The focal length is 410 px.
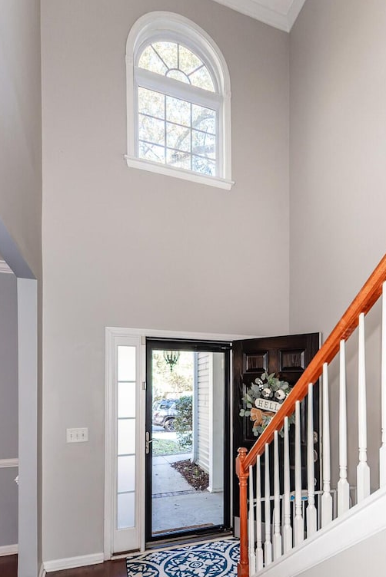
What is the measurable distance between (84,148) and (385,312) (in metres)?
3.10

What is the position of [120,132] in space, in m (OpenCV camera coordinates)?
(-0.65, -1.42, 3.87)

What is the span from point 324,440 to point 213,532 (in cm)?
268

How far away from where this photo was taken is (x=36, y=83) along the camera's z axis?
335 centimetres

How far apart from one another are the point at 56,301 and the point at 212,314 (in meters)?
1.43

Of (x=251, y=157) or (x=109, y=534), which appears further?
(x=251, y=157)

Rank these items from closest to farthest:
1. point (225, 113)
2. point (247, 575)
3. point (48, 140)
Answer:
1. point (247, 575)
2. point (48, 140)
3. point (225, 113)

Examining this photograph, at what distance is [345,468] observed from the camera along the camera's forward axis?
1614 mm

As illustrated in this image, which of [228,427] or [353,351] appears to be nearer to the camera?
[353,351]

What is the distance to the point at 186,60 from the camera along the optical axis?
4417 mm

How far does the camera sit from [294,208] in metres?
4.32

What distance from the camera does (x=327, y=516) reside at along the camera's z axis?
5.58 ft

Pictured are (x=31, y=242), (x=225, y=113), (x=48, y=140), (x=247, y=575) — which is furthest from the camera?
(x=225, y=113)

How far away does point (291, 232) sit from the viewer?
4.35 meters

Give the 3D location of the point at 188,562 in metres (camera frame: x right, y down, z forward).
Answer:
(-0.03, 2.27, 3.27)

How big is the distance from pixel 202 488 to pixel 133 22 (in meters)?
4.58

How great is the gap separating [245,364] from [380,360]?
140 centimetres

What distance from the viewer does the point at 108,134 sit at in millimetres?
3821

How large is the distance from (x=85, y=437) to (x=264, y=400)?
155 centimetres

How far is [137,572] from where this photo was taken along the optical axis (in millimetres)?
3156

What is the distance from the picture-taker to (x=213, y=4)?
442 cm

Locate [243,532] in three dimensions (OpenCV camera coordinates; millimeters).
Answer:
(322, 1560, 2529)

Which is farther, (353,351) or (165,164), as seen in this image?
(165,164)
